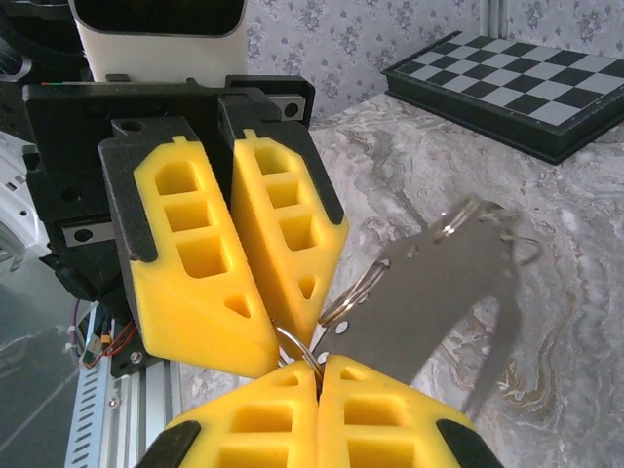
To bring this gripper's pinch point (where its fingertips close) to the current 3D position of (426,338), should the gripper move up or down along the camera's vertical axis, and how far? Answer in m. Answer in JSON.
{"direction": "down", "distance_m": 0.063}

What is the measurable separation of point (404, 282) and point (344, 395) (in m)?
0.35

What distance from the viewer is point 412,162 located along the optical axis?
548mm

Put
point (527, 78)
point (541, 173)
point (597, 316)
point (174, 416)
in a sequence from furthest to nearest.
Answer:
point (527, 78)
point (541, 173)
point (174, 416)
point (597, 316)

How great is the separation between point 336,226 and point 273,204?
0.02 meters

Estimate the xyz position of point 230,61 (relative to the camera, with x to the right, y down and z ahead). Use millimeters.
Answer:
(-30, -63, 138)

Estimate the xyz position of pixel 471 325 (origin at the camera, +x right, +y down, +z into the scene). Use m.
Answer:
(0.148, 0.085, 0.354)

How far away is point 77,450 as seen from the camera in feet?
1.27

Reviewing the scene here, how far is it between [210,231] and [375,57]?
2.440 ft

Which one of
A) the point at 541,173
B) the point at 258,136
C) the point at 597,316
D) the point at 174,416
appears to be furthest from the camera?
the point at 541,173

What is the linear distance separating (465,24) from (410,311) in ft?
2.15

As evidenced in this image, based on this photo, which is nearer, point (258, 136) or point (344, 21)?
point (258, 136)

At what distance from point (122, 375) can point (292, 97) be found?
0.42 meters

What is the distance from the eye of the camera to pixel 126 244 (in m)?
0.09

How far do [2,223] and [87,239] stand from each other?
32.0cm

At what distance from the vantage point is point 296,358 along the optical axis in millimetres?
95

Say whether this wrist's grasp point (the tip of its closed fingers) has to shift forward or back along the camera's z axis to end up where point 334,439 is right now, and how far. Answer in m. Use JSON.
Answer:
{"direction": "back", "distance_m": 0.035}

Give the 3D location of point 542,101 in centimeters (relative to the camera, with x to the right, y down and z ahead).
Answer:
(29.7, -17.2, 48.8)

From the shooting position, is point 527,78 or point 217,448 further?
point 527,78

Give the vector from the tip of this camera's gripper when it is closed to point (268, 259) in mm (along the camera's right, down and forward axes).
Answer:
(-13, -29, 9)

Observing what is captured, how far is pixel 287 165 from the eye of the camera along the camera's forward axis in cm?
11.8

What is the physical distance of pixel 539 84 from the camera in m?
0.52

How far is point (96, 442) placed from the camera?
1.275ft

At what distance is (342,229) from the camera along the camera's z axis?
109 millimetres

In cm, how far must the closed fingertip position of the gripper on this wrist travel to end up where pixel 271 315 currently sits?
2.2

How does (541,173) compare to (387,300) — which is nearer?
(387,300)

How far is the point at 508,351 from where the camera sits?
0.33m
